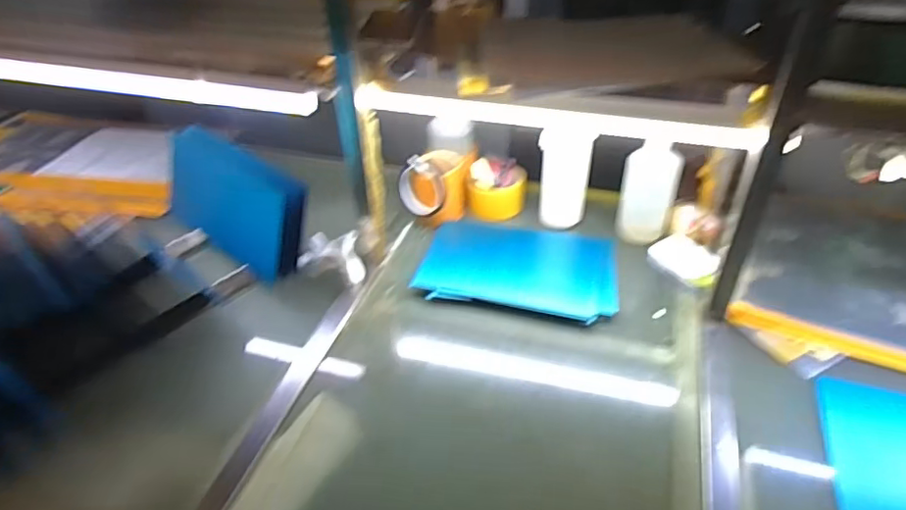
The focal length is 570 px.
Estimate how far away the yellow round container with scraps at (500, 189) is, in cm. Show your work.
Edges: (495, 156), (495, 221)
Physical span: about 11.3 cm
Span in pixels = 221 - 156 = 65 px
Distance = focal length * physical span / span in pixels = 570 * 11.3 / 65 = 99.1 cm
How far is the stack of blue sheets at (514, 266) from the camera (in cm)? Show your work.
Edges: (421, 260), (618, 293)
Physical span: about 30.9 cm
Span in pixels = sqrt((618 - 421)^2 + (293 - 260)^2) = 200 px
Distance = focal length * physical span / span in pixels = 570 * 30.9 / 200 = 88.1 cm
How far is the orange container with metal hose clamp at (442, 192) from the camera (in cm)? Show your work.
Edges: (398, 187), (466, 187)
Physical span: about 11.6 cm
Span in pixels = 466 - 398 = 68 px
Distance = focal length * physical span / span in pixels = 570 * 11.6 / 68 = 97.2 cm
